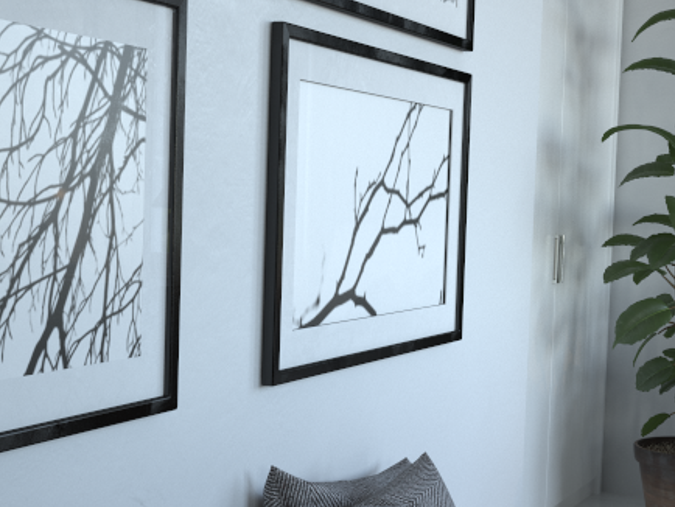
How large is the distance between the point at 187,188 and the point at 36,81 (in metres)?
0.35

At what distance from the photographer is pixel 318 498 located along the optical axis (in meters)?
1.99

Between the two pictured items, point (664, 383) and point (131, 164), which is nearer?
point (131, 164)

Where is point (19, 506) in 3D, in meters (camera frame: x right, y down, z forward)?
(-0.34, 0.28, 1.53)

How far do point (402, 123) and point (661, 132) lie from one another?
4.14 ft

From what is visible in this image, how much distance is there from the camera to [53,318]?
1.54 meters

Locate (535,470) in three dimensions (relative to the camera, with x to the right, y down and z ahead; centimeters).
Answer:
(53, 58, 365)

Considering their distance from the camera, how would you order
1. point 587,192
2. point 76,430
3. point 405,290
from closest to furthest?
point 76,430, point 405,290, point 587,192

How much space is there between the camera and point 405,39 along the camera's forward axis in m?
2.43

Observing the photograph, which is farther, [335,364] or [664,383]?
[664,383]

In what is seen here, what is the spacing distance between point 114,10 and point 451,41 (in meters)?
1.08

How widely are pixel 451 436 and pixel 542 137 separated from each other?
108 centimetres

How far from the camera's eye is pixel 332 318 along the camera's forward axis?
217 cm

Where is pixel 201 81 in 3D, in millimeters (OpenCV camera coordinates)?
(-176, -224, 1823)

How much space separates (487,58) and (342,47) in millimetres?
742

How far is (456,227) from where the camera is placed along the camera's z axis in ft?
8.73

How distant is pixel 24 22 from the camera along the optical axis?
1472mm

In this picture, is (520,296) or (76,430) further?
(520,296)

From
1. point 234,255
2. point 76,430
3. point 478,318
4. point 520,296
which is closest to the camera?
point 76,430

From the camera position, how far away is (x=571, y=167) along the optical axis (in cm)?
381

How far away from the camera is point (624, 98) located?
4.24m

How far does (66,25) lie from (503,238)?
62.8 inches

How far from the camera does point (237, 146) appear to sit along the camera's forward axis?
1916 millimetres
